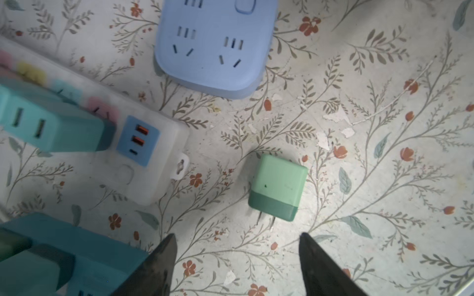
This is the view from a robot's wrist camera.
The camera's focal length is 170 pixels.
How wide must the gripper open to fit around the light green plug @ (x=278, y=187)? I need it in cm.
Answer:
About 4.1 cm across.
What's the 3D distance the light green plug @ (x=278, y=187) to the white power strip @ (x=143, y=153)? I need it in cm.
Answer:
Approximately 12.1 cm.
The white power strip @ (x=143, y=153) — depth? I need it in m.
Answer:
0.148 m from the camera.
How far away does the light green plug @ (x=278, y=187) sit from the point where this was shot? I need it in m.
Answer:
It's about 0.139 m away.
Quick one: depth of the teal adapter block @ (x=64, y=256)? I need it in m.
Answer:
Roughly 0.153 m.
